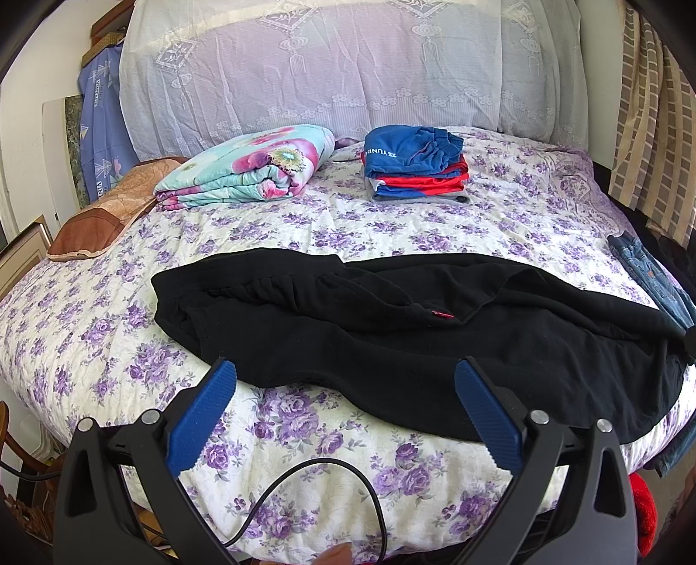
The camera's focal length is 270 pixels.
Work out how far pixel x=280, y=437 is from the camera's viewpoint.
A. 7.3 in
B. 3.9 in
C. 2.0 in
A
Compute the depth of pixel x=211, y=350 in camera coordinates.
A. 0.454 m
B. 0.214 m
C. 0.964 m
B
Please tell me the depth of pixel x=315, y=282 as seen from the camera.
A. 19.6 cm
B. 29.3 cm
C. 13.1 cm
B
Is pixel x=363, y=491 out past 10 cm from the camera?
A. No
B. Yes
B
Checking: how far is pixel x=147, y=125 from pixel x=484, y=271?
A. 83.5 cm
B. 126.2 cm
B
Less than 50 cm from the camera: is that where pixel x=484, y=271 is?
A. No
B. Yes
B
